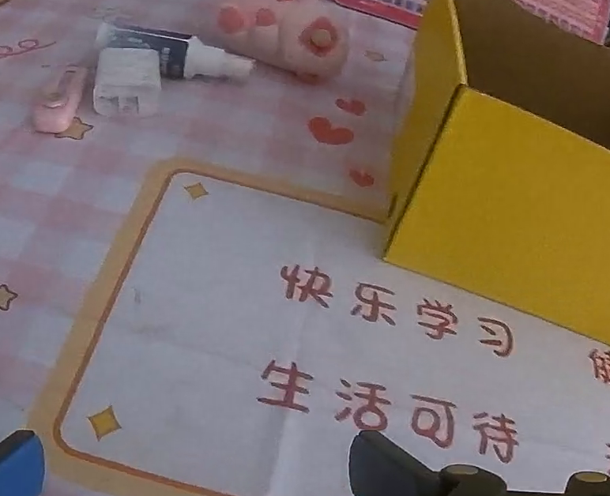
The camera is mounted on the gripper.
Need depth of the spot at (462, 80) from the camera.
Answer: 26 centimetres.
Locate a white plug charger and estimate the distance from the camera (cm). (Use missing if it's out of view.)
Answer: (126, 81), 36 centimetres
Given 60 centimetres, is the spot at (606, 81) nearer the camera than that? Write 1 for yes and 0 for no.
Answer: 1
